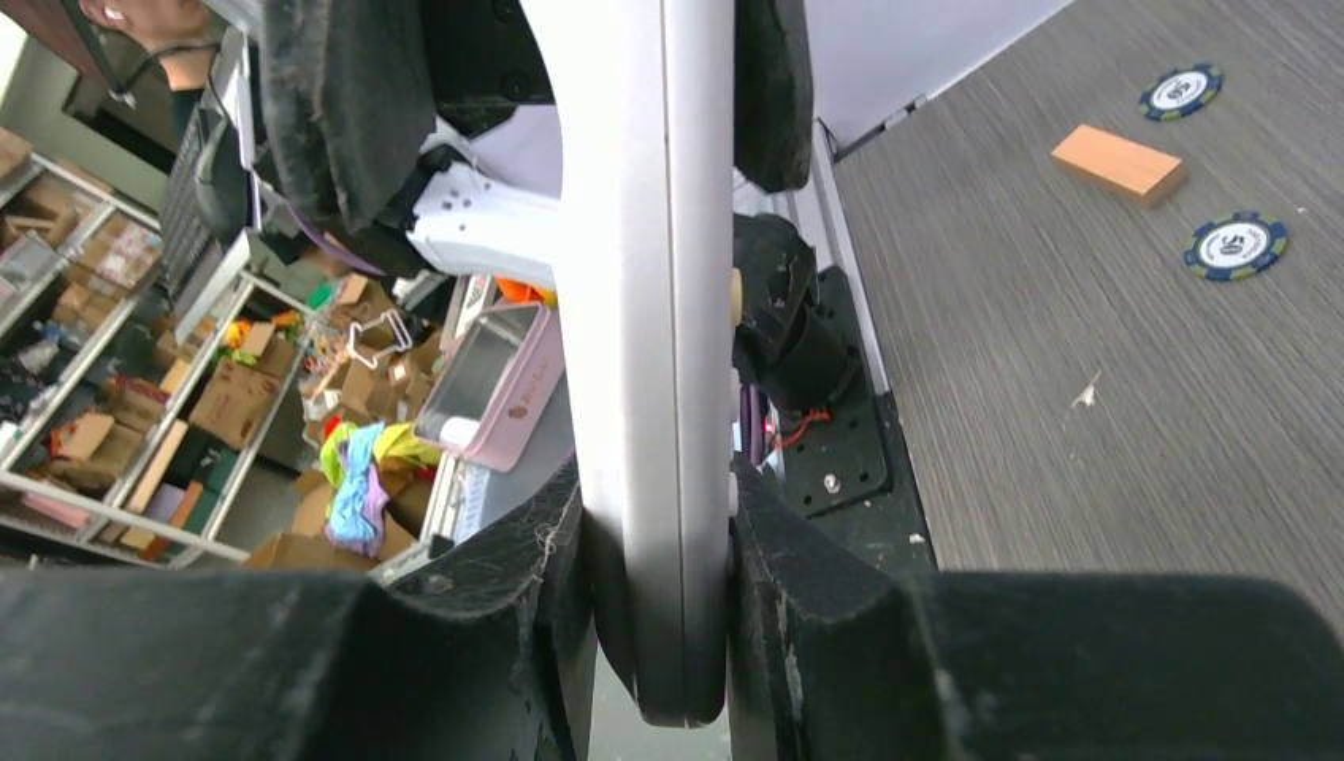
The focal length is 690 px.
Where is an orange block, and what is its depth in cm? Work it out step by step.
Location: (1116, 164)
Edges: (1064, 140), (1176, 188)
Apparent size = sqrt((1176 - 1064)^2 + (188 - 140)^2) = 122 px
True size: about 7.4 cm
Distance = focal length * true size / apparent size = 690 * 7.4 / 122 = 41.9 cm
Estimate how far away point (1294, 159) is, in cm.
33.9
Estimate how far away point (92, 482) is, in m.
2.93
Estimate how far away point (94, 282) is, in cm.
317.4
